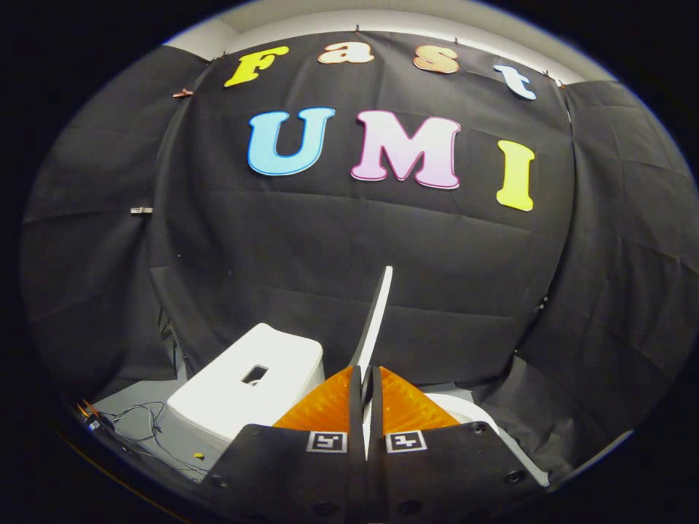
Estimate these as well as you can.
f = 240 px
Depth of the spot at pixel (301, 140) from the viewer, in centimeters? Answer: About 74.4 centimeters
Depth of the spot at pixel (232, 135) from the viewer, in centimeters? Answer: About 75.5 centimeters
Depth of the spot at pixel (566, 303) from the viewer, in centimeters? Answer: About 67.1 centimeters
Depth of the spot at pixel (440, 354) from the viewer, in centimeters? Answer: About 84.0 centimeters
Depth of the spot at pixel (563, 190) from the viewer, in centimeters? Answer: About 64.4 centimeters
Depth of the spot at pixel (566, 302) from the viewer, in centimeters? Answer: About 66.9 centimeters
